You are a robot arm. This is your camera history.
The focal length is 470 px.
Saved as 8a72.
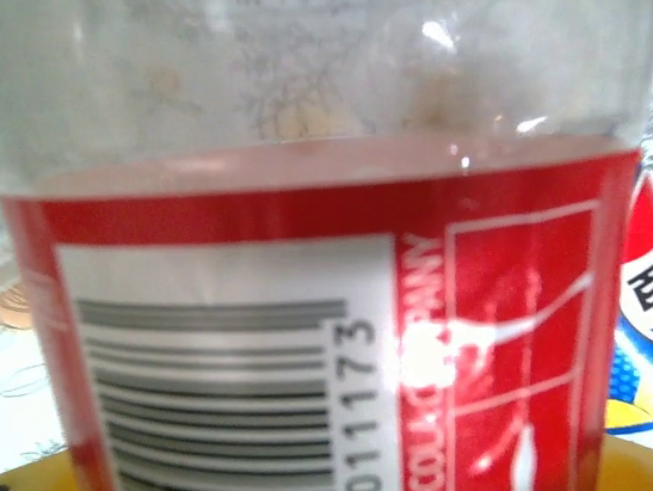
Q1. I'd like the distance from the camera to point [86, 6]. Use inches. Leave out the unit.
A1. 6.0

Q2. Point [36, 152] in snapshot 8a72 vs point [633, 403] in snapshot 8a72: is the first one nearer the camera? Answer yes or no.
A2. Yes.

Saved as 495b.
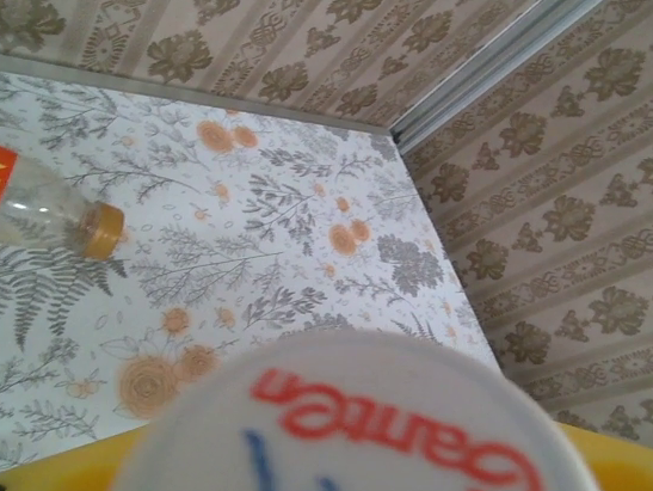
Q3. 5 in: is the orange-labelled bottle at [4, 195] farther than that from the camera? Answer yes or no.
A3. Yes.

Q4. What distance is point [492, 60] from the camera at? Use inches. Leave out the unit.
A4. 26.7

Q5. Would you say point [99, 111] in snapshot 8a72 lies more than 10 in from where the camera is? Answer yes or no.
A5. No.

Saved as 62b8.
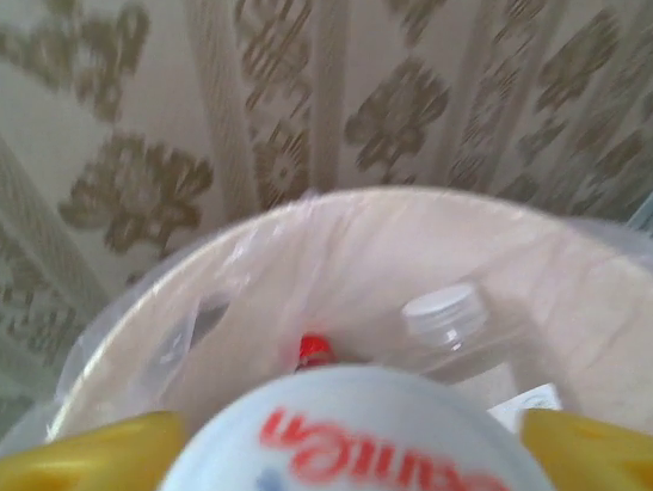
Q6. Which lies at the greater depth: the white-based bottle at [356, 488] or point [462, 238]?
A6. point [462, 238]

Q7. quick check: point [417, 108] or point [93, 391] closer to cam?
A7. point [93, 391]

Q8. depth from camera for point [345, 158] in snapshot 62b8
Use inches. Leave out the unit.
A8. 10.4

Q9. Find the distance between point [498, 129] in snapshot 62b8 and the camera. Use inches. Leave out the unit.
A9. 12.4

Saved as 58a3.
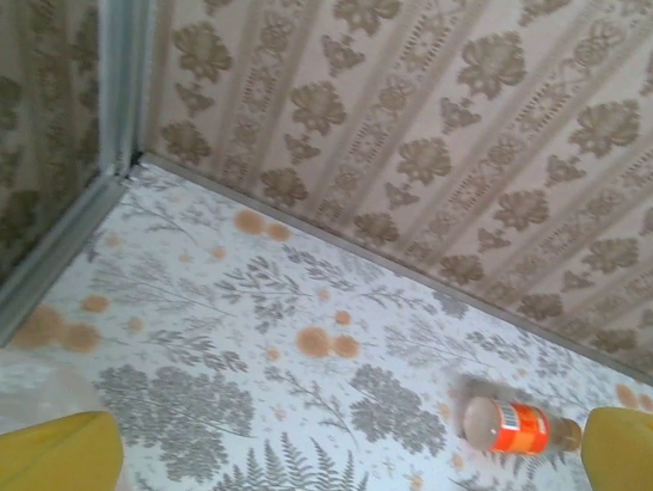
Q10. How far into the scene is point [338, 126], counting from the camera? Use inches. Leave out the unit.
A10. 21.9

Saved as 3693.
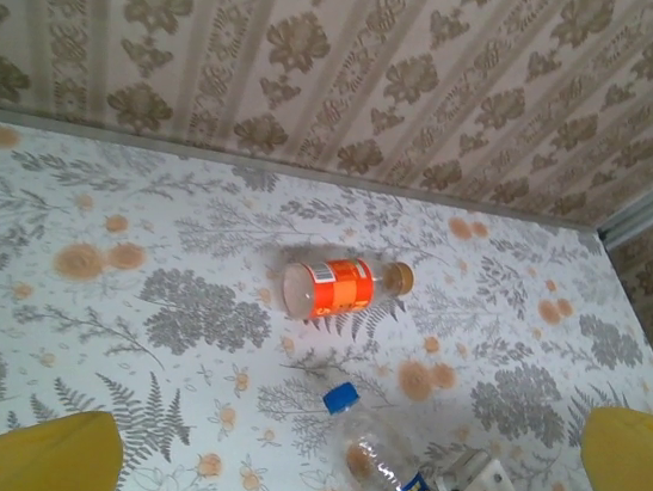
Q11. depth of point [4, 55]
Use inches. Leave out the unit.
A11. 18.5

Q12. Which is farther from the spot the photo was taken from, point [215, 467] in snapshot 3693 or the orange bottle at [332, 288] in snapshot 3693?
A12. orange bottle at [332, 288] in snapshot 3693

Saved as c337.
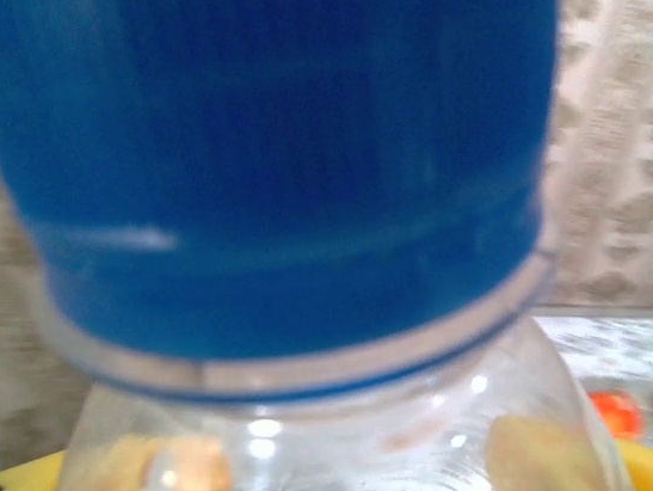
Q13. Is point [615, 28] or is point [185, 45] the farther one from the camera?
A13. point [615, 28]

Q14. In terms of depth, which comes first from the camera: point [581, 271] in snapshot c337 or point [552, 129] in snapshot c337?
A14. point [552, 129] in snapshot c337

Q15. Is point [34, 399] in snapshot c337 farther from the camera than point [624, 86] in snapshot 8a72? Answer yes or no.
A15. Yes.

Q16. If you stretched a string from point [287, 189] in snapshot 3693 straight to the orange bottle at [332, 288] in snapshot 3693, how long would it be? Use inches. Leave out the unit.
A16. 7.1

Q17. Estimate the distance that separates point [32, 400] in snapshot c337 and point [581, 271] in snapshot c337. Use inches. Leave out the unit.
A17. 27.5

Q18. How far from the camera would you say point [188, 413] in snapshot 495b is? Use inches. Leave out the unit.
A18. 2.4

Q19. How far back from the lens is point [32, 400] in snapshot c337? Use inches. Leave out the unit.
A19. 18.3

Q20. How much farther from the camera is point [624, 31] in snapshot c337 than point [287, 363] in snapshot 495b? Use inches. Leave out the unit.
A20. 14.9

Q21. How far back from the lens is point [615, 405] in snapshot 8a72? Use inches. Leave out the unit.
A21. 7.1

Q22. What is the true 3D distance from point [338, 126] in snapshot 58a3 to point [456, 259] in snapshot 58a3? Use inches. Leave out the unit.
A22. 10.3

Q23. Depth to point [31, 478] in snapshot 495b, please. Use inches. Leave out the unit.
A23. 2.6

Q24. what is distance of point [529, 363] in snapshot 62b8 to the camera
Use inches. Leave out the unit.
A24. 10.1

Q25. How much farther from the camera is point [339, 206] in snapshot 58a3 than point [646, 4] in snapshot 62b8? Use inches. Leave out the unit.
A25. 14.1

